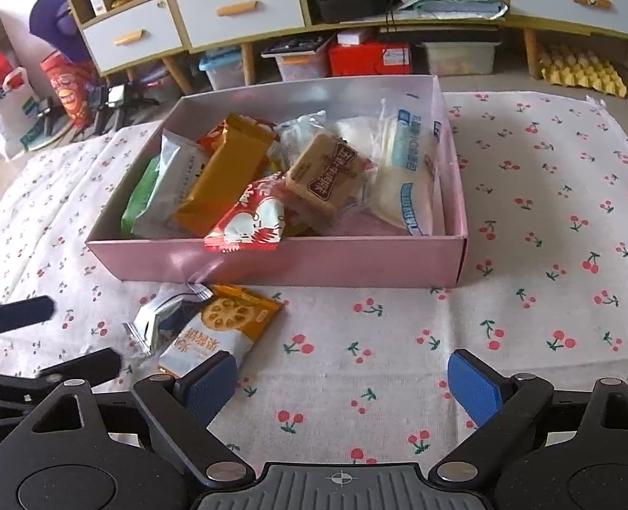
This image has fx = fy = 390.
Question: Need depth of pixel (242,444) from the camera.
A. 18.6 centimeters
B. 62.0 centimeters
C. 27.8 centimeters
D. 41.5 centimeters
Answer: A. 18.6 centimeters

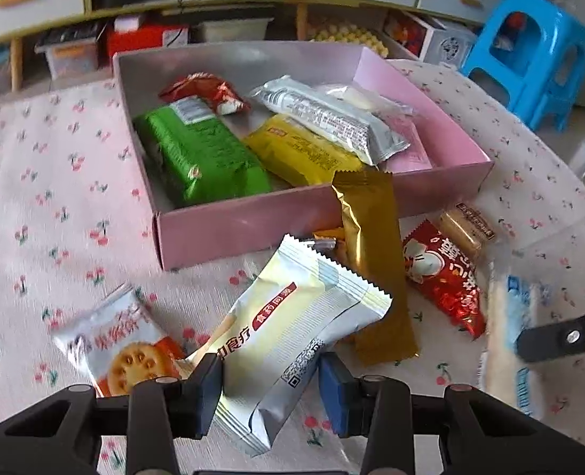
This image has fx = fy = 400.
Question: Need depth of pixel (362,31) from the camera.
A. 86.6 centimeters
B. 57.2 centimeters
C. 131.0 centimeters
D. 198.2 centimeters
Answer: C. 131.0 centimeters

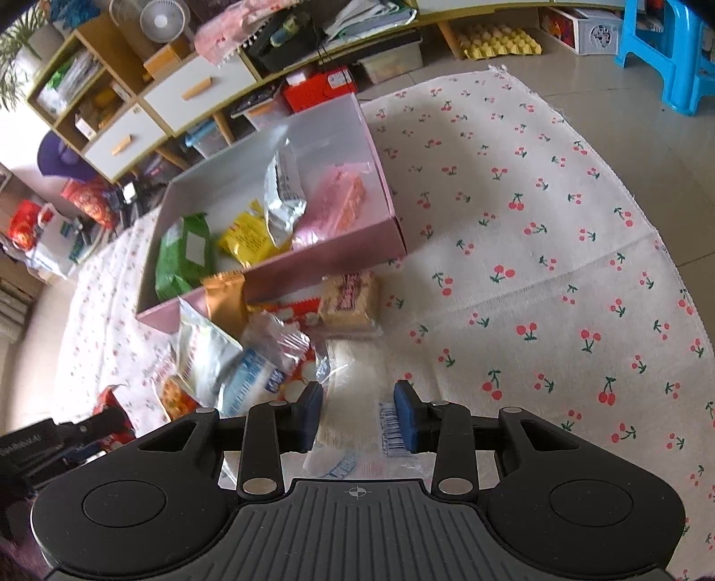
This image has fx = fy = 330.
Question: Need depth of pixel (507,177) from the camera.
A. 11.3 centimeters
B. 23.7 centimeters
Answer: B. 23.7 centimeters

